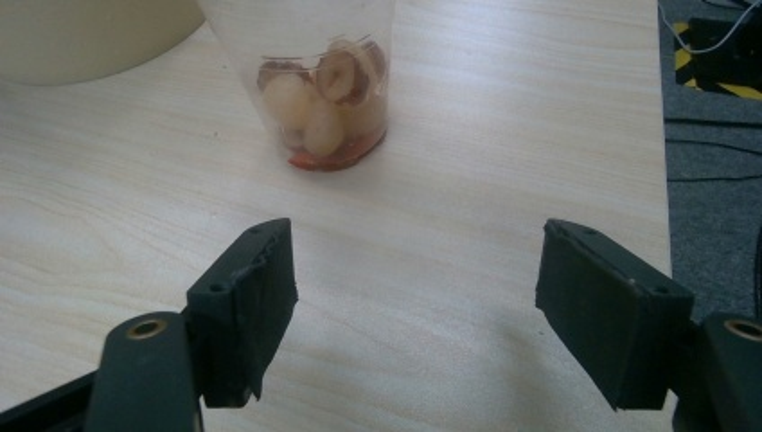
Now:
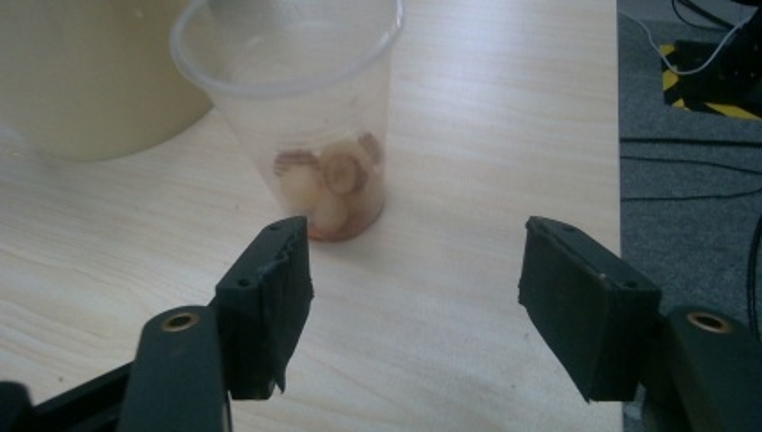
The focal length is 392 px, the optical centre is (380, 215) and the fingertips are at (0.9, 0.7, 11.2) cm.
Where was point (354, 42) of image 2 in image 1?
out of view
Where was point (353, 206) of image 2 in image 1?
[350, 126]
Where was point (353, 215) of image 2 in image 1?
[350, 137]
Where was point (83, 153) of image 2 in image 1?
[41, 75]
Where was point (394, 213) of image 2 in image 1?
[399, 141]
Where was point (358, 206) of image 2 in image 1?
[357, 127]
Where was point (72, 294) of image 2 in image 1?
[17, 225]
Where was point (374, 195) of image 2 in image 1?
[376, 116]
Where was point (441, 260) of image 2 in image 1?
[453, 191]
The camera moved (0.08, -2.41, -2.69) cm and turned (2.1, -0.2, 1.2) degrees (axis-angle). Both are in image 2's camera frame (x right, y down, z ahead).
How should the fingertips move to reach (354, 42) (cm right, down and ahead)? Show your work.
Match in image 1: out of view, so can't triangulate
Depth by eye ≈ 15.8 cm
Right of the camera = (x - centre x) · depth / focal length = (354 - 380) · 15.8 / 392 = -1.0 cm
Down from the camera = (y - centre y) · depth / focal length = (42 - 215) · 15.8 / 392 = -7.0 cm
Offset = (right, down, depth) - fingertips = (-1.0, -7.0, 15.8) - (0.9, 0.7, 11.2) = (-1.9, -7.7, 4.6) cm
Is that point where the fingertips would close? no
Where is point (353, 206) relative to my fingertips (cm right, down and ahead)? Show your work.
Match in image 1: (350, 126)
Lens distortion: small
Corrected for the turn = (350, 126) rotated by (-2.1, 0.2, -1.2) degrees = (350, 142)
Disparity in y = 142 - 206 = -64 px
Pixels from centre = 142 - 215 = -73 px
Depth = (focal length · move down - pixels from centre · move ahead) / disparity = (392 · (-2.41) - (-73) · (-2.69)) / (-64) = (-944.72 - 196.37) / (-64) = -1141.09 / (-64) = 17.8 cm
Right of the camera = (x - centre x) · depth / focal length = (353 - 380) · 17.8 / 392 = -1.2 cm
Down from the camera = (y - centre y) · depth / focal length = (206 - 215) · 17.8 / 392 = -0.4 cm
Offset = (right, down, depth) - fingertips = (-1.2, -0.4, 17.8) - (0.9, 0.7, 11.2) = (-2.1, -1.1, 6.6) cm
Is that point where the fingertips would close? no
